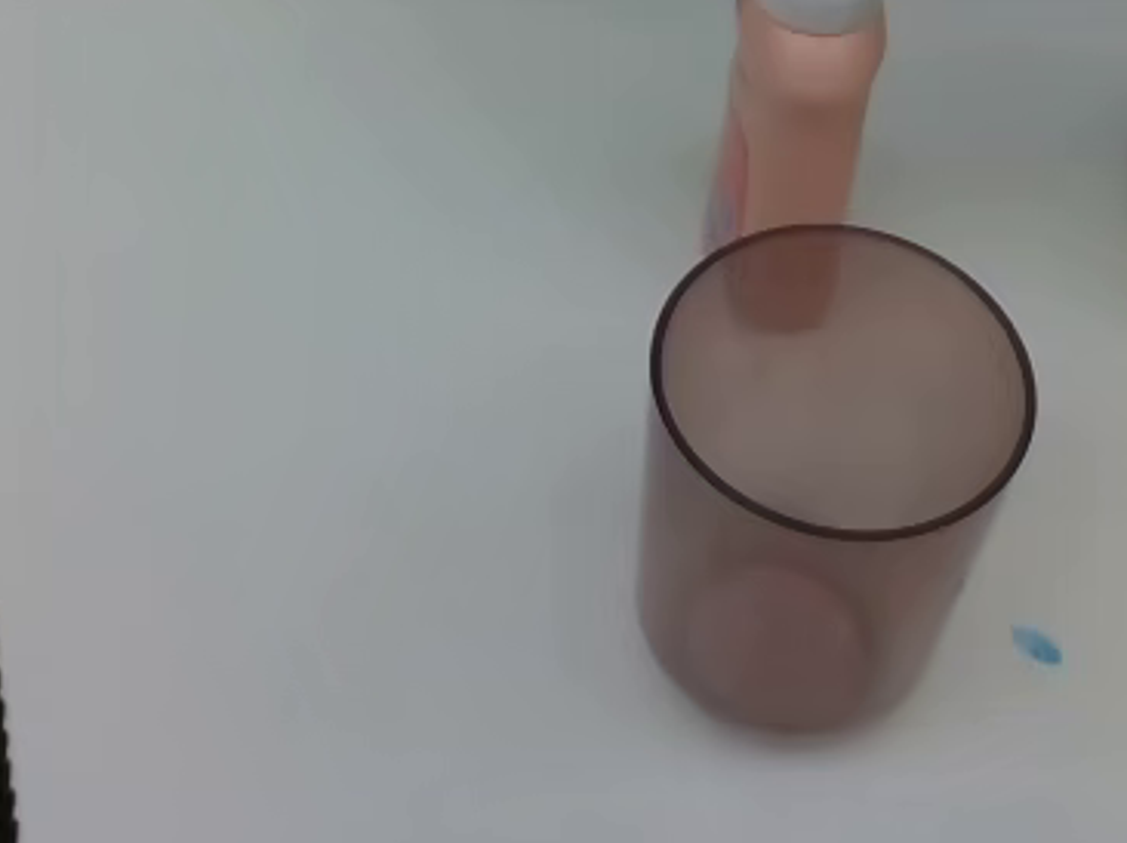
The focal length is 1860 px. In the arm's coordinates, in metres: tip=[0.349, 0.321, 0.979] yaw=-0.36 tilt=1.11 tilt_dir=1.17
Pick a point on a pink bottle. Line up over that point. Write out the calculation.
Pink bottle: at (802, 106)
Going straight down, the gripper lands: below the picture
Gap right in the picture ~ 0.066 m
Gap up in the picture ~ 0.217 m
Picture right, in the arm's axes = (cos(yaw), sin(yaw)) = (cos(-0.36), sin(-0.36)) = (0.936, -0.352)
Picture up, in the arm's axes = (-sin(yaw), cos(yaw)) = (0.352, 0.936)
Move = gap right * picture right + gap up * picture up = 0.066 * (0.936, -0.352) + 0.217 * (0.352, 0.936) = (0.138, 0.180) m
Goal = tip + move = (0.349, 0.321) + (0.138, 0.180) = (0.487, 0.501) m
Length of the move = sqrt(0.138**2 + 0.180**2) = 0.227 m
Lined up before the move (within 0.02 m)? 0.227 >= 0.02, so no
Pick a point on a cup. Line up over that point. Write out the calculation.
Cup: at (836, 475)
Going straight down, the gripper lands: below the picture
Gap right in the picture ~ 0.072 m
Gap up in the picture ~ 0.145 m
Picture right, in the arm's axes = (cos(yaw), sin(yaw)) = (cos(-0.36), sin(-0.36)) = (0.936, -0.352)
Picture up, in the arm's axes = (-sin(yaw), cos(yaw)) = (0.352, 0.936)
Move = gap right * picture right + gap up * picture up = 0.072 * (0.936, -0.352) + 0.145 * (0.352, 0.936) = (0.118, 0.110) m
Goal = tip + move = (0.349, 0.321) + (0.118, 0.110) = (0.467, 0.431) m
Length of the move = sqrt(0.118**2 + 0.110**2) = 0.161 m
Lined up before the move (within 0.02 m)? 0.161 >= 0.02, so no
